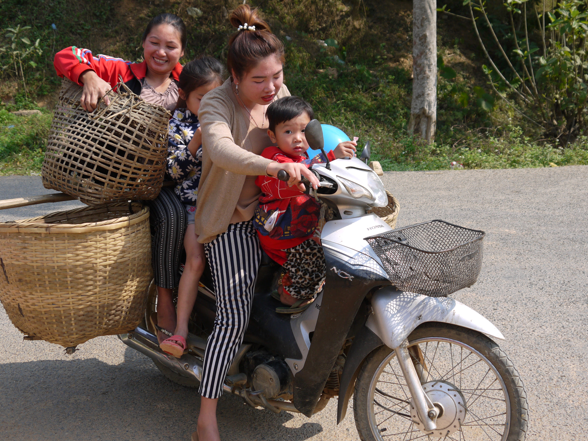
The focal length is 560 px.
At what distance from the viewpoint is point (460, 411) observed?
2.21 meters

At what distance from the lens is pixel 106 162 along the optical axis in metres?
2.44

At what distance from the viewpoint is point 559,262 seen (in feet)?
14.7

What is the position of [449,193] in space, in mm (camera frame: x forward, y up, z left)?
(6685, 318, -1852)

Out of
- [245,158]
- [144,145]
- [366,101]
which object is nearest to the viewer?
[245,158]

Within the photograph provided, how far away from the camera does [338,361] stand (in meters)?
2.42

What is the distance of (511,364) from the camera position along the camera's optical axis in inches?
84.5

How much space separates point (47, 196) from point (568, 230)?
448 cm

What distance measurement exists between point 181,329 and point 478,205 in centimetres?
433

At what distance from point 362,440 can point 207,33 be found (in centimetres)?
1232

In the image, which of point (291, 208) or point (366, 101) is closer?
point (291, 208)

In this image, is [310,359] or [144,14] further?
[144,14]

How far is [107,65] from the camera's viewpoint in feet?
9.70

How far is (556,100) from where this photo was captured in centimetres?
942

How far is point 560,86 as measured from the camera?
9.28 meters

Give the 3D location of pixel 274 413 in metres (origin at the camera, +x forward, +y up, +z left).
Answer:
(2.92, -1.00, 0.10)

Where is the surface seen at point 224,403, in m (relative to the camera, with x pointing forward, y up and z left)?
(3.01, -0.98, 0.37)

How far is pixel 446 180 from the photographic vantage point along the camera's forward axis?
741 centimetres

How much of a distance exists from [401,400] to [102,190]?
1580mm

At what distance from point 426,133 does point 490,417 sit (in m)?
7.34

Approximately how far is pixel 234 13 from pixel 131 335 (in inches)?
65.1

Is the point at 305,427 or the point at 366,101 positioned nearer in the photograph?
the point at 305,427

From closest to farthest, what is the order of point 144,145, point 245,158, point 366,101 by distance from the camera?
point 245,158
point 144,145
point 366,101
